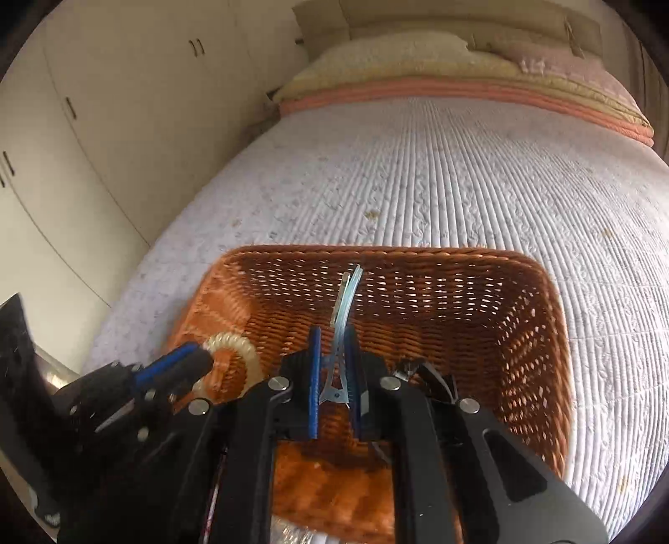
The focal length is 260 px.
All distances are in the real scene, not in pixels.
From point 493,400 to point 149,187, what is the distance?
1359mm

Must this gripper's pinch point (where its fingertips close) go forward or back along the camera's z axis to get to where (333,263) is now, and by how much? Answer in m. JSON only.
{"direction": "forward", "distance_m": 0.071}

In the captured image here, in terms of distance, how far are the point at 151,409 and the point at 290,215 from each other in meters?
0.31

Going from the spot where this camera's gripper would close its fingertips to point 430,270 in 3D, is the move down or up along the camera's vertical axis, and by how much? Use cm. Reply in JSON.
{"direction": "up", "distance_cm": 3.8}

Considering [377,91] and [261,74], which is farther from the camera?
[261,74]

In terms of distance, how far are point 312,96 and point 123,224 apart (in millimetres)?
962

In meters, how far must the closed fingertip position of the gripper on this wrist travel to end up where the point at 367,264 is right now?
0.08

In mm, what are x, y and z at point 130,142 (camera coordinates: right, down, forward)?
(-920, -588, 784)

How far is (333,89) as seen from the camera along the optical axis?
2.556 ft

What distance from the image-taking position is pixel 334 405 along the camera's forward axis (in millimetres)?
168

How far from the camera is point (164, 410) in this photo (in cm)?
9.8

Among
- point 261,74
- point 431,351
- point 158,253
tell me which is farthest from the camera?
point 261,74

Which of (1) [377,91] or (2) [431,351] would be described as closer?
(2) [431,351]

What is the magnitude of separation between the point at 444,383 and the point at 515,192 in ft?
1.00

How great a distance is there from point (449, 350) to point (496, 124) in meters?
0.58

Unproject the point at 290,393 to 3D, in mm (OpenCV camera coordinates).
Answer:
(-14, 39, 76)

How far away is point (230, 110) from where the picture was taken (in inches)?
51.59

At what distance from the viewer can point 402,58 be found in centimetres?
65.2

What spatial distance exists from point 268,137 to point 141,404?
0.79m

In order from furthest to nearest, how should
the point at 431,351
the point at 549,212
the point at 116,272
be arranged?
1. the point at 116,272
2. the point at 549,212
3. the point at 431,351

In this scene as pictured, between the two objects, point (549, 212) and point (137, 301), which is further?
point (137, 301)

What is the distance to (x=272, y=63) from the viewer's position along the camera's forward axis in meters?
1.32

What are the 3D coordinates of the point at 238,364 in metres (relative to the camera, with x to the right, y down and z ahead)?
(-0.085, 0.082, 0.208)

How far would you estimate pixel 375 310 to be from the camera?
0.690 ft

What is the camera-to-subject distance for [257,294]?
24.9cm

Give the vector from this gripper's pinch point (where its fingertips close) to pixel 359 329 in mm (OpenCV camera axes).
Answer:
(21, 10, 78)

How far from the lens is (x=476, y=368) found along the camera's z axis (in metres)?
0.16
